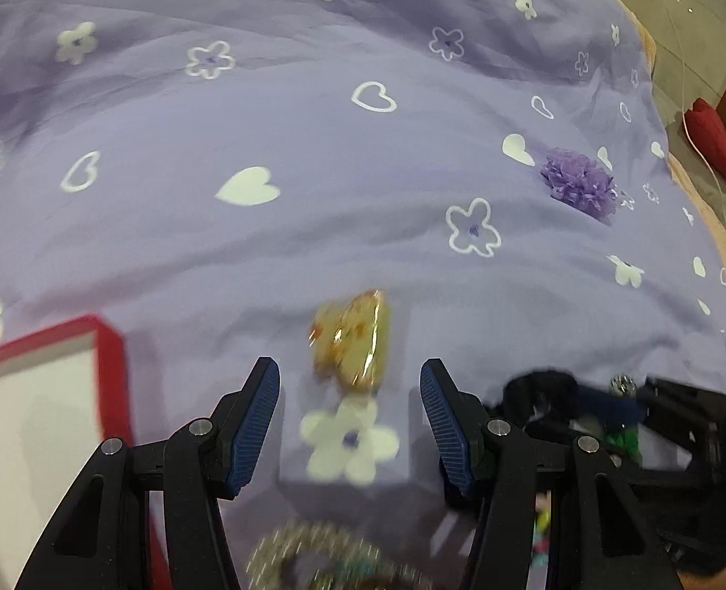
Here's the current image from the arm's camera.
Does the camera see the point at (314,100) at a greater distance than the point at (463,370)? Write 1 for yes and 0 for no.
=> 1
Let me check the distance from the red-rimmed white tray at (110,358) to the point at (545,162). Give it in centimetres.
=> 36.7 cm
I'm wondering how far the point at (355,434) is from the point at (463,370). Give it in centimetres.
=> 6.1 cm
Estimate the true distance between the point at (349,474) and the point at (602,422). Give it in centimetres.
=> 13.3 cm
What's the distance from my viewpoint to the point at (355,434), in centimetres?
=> 13.4 cm
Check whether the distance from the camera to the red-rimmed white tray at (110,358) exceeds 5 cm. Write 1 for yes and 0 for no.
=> 1
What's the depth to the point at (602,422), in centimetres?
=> 12.6 cm
